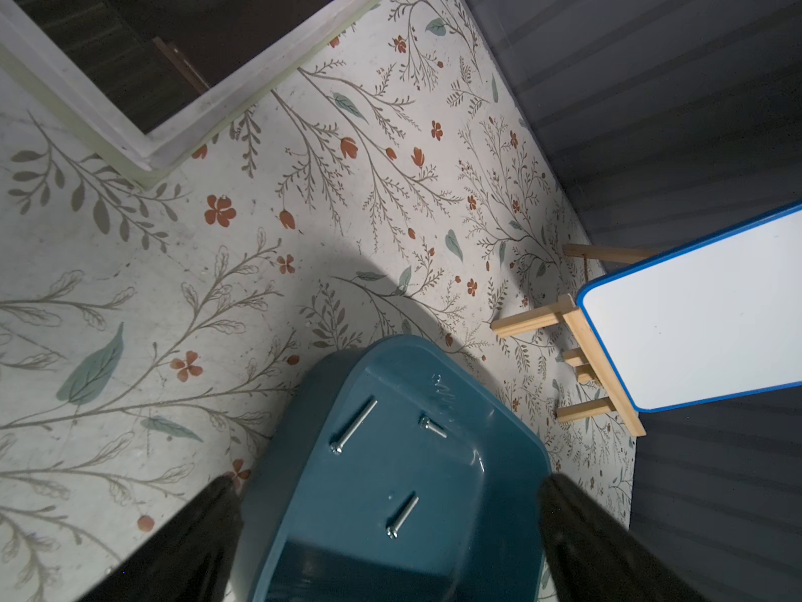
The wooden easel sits 29 centimeters from the gripper's fingertips.
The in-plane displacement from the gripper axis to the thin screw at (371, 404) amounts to 1 centimeter to the left and 8 centimeters down.
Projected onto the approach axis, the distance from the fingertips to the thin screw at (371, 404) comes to 12 centimeters.
